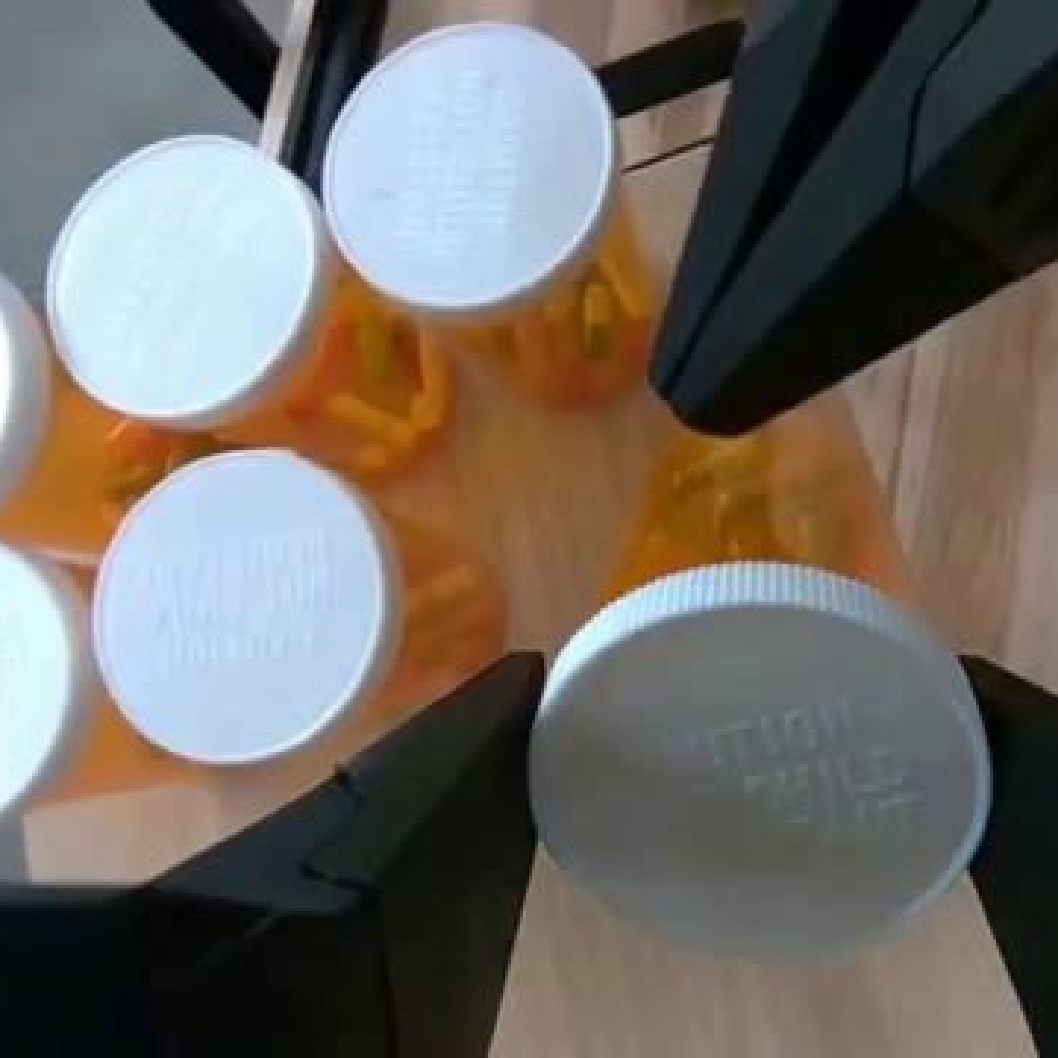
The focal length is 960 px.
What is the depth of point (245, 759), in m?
0.123
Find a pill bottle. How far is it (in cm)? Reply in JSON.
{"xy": [480, 221], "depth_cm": 12.4}
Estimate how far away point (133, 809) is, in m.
0.191
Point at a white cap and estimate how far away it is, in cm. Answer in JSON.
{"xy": [762, 774], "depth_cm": 8.9}
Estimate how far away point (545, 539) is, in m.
0.187
